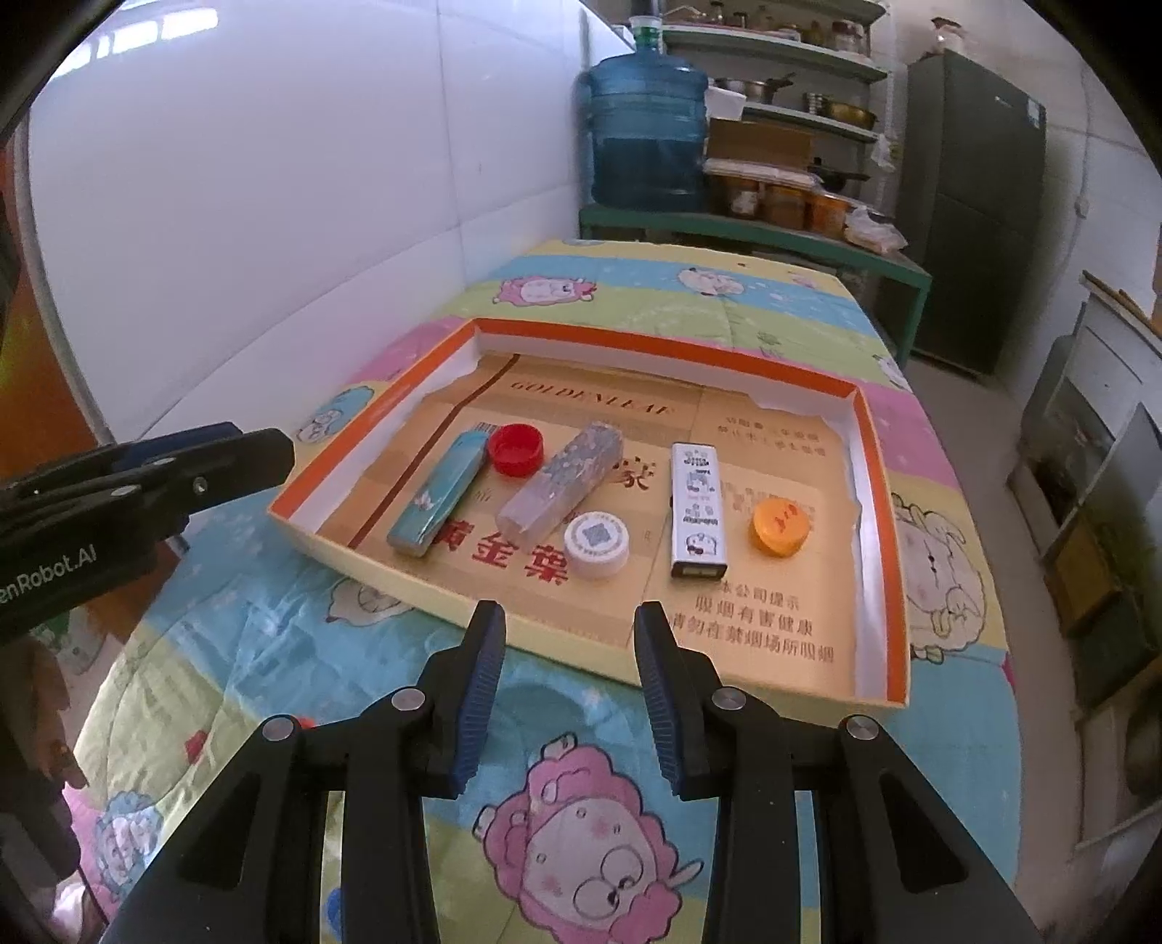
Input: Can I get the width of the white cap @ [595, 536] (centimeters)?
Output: Roughly 2.9 centimeters
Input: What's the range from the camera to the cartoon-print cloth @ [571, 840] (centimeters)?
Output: Roughly 12.3 centimeters
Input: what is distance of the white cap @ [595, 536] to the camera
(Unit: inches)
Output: Roughly 7.9 inches
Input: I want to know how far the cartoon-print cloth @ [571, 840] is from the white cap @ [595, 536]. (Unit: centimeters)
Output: Roughly 12.9 centimeters
